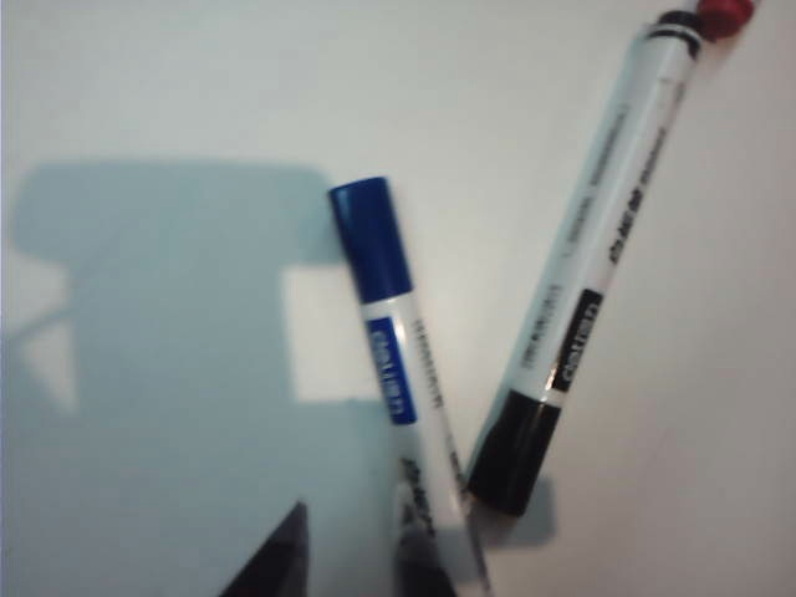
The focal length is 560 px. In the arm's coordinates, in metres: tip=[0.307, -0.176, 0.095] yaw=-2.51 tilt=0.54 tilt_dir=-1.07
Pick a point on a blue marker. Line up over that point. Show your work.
Blue marker: pixel (429, 469)
Where the gripper would land: (357, 439)
Gap right in the picture ≈ 0.019 m
Gap up in the picture ≈ -0.006 m
Picture right, in the arm's axes = (cos(yaw), sin(yaw)) = (cos(-2.51), sin(-2.51)) = (-0.807, -0.590)
Picture up, in the arm's axes = (-sin(yaw), cos(yaw)) = (0.590, -0.807)
Move = gap right · picture right + gap up · picture up = 0.019 · (-0.807, -0.590) + (-0.006) · (0.590, -0.807) = (-0.019, -0.006) m
Target = tip + move = (0.307, -0.176) + (-0.019, -0.006) = (0.288, -0.182) m
Distance to move = √((-0.019)² + (-0.006)²) = 0.01992 m
Lined up already (within 0.02 m)? 0.01992 < 0.02, so yes
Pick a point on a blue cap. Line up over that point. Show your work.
Blue cap: pixel (361, 204)
Where the gripper would land: (357, 439)
Gap right in the picture ≈ -0.001 m
Gap up in the picture ≈ 0.064 m
Picture right, in the arm's axes = (cos(yaw), sin(yaw)) = (cos(-2.51), sin(-2.51)) = (-0.807, -0.590)
Picture up, in the arm's axes = (-sin(yaw), cos(yaw)) = (0.590, -0.807)
Move = gap right · picture right + gap up · picture up = -0.001 · (-0.807, -0.590) + 0.064 · (0.590, -0.807) = (0.039, -0.051) m
Target = tip + move = (0.307, -0.176) + (0.039, -0.051) = (0.346, -0.227) m
Distance to move = √(0.039² + (-0.051)²) = 0.064 m
Lined up already (within 0.02 m)? 0.064 ≥ 0.02, so no
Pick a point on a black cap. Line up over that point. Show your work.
Black cap: pixel (510, 459)
Where the gripper would land: (357, 439)
Gap right in the picture ≈ 0.041 m
Gap up in the picture ≈ -0.003 m
Picture right, in the arm's axes = (cos(yaw), sin(yaw)) = (cos(-2.51), sin(-2.51)) = (-0.807, -0.590)
Picture up, in the arm's axes = (-sin(yaw), cos(yaw)) = (0.590, -0.807)
Move = gap right · picture right + gap up · picture up = 0.041 · (-0.807, -0.590) + (-0.003) · (0.590, -0.807) = (-0.035, -0.022) m
Target = tip + move = (0.307, -0.176) + (-0.035, -0.022) = (0.272, -0.198) m
Distance to move = √((-0.035)² + (-0.022)²) = 0.041 m
Lined up already (within 0.02 m)? 0.041 ≥ 0.02, so no
